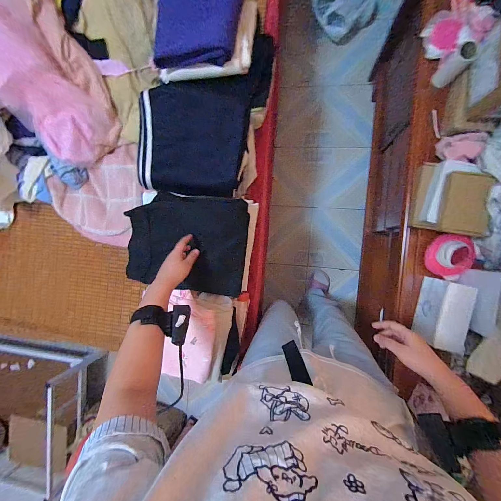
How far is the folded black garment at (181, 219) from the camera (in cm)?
63.6
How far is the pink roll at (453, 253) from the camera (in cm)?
60.7
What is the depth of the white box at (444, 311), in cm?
60.3
